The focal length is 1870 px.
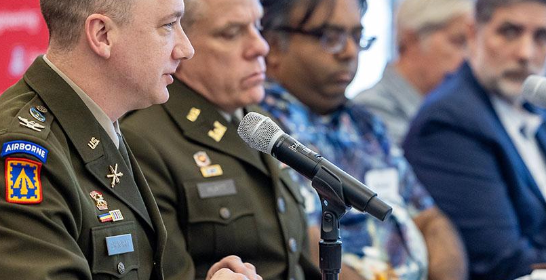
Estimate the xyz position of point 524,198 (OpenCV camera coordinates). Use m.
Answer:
(0.93, 0.22, 6.90)

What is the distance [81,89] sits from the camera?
345 cm

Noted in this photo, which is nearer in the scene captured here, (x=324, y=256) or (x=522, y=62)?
(x=324, y=256)

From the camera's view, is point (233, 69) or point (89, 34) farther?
point (233, 69)

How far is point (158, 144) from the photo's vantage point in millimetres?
4510

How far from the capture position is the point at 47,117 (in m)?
3.30

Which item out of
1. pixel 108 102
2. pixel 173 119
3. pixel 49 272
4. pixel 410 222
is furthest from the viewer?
pixel 410 222

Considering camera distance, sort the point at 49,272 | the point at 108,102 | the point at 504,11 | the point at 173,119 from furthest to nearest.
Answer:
the point at 504,11 > the point at 173,119 > the point at 108,102 > the point at 49,272

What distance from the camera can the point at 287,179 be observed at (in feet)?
16.2

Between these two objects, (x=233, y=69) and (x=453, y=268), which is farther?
(x=453, y=268)

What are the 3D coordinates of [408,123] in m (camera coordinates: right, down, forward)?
(0.63, -0.08, 8.69)

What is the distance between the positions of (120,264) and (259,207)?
1350 mm

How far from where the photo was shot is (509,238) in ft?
21.7

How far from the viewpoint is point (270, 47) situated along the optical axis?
6.30m

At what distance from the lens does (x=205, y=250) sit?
448 cm

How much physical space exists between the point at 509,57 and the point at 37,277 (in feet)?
15.8

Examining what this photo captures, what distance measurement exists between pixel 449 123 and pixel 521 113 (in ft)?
2.22

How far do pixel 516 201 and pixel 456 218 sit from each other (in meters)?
0.27

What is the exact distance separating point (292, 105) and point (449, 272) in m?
0.85

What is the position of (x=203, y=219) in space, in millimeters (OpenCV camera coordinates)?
(-166, 189, 4466)

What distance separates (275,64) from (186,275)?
6.84 feet

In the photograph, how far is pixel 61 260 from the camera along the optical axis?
2.96m

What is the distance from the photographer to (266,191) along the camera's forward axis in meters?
4.79
